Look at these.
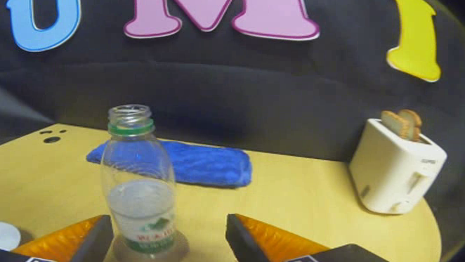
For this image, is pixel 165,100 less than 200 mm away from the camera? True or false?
False

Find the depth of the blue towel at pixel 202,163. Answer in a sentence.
The camera is 412 mm from the blue towel at pixel 202,163.

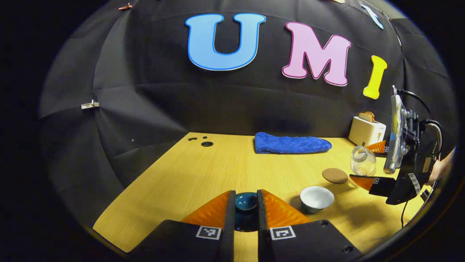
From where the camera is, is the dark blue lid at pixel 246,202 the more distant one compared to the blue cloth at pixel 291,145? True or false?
False

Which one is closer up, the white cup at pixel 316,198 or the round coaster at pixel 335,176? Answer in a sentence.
It's the white cup.

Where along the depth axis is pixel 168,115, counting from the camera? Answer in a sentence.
That's 654 mm.

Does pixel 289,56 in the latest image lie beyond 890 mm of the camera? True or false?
False

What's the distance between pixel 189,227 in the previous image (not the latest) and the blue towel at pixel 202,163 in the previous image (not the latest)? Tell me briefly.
Estimated: 166 mm.

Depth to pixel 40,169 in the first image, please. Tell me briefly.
About 324 mm.

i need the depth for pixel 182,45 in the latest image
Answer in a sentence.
Its depth is about 461 mm.

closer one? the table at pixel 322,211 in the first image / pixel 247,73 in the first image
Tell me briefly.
the table at pixel 322,211 in the first image

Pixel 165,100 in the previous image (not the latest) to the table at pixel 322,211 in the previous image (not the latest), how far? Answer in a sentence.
I'd say 420 mm.

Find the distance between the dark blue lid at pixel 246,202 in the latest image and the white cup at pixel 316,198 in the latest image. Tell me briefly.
Around 230 mm, point to point.

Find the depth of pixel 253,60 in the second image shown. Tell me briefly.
495 mm or so.

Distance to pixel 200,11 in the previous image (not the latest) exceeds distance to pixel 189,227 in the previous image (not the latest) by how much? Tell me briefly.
About 127 mm further away.

